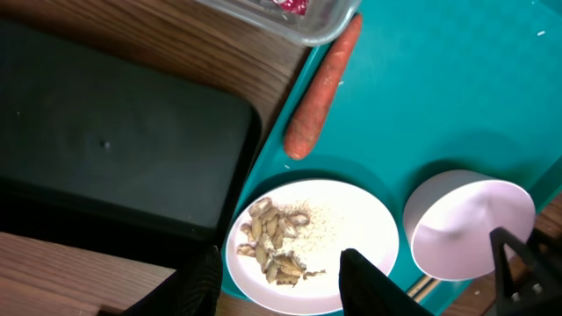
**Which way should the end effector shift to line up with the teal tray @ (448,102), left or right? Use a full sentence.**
The side of the gripper that the teal tray is on is the right.

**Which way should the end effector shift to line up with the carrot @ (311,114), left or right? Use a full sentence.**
The side of the gripper that the carrot is on is the right.

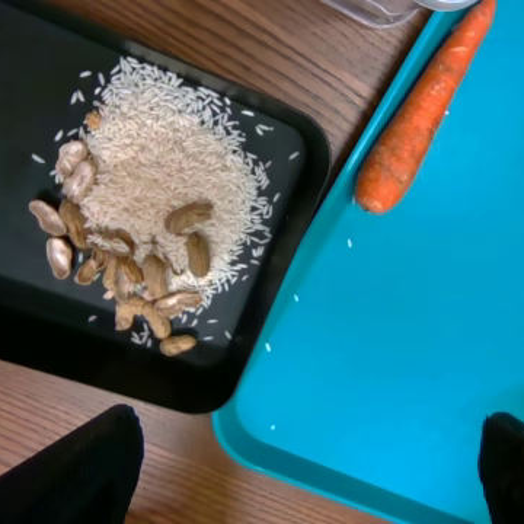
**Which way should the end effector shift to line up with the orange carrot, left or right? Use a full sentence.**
The side of the gripper that the orange carrot is on is the right.

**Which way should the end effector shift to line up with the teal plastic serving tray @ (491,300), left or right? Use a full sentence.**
The side of the gripper that the teal plastic serving tray is on is the right.

